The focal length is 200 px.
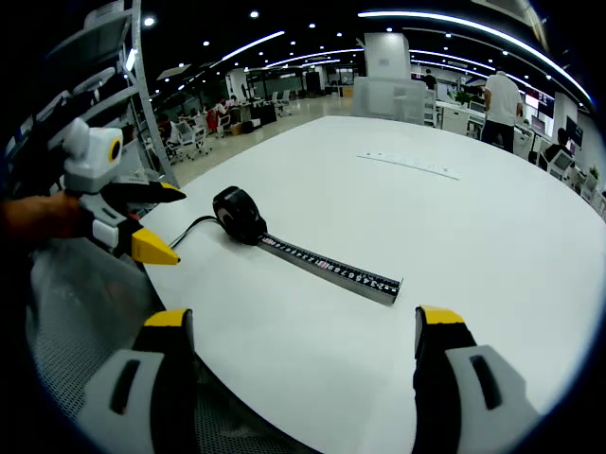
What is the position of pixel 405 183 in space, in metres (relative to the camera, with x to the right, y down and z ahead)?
(0.226, -0.099, 0.406)

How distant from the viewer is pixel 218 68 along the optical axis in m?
4.176

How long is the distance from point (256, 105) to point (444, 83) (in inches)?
190.39

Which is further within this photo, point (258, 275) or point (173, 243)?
point (173, 243)

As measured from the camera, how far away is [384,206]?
0.353m

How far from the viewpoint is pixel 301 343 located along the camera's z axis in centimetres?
19.2

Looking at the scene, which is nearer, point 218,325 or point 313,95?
point 218,325

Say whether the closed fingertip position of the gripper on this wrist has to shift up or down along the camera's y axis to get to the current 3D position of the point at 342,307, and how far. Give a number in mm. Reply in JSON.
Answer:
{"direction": "down", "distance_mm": 32}

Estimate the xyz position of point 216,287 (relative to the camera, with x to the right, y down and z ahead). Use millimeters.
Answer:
(-130, 86, 263)

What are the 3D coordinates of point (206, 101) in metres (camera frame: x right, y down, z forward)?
(-2.928, -3.744, 4.538)

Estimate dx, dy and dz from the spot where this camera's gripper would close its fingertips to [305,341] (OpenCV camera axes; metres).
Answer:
(-0.004, 0.063, 0.067)

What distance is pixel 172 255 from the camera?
0.152 metres

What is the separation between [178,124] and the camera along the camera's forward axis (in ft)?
9.658

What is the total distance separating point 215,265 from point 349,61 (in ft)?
23.127

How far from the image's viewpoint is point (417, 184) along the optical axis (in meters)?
0.398

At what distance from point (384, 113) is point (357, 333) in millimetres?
1151

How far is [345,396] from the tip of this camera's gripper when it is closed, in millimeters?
108

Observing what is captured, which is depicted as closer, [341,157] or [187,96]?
[341,157]

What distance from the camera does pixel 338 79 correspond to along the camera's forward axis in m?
5.198

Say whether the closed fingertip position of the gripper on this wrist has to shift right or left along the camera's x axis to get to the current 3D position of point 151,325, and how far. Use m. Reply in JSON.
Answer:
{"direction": "left", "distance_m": 0.082}

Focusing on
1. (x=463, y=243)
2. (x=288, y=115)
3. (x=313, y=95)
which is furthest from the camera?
(x=313, y=95)

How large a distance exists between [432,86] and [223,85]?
591.9 centimetres

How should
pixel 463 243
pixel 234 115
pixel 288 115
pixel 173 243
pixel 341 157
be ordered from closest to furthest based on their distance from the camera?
pixel 463 243
pixel 173 243
pixel 341 157
pixel 234 115
pixel 288 115

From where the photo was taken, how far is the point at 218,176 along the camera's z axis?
57.9cm

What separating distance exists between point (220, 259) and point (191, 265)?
0.189 feet

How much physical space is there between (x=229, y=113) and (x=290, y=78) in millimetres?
2674

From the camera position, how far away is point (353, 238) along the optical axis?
0.989ft
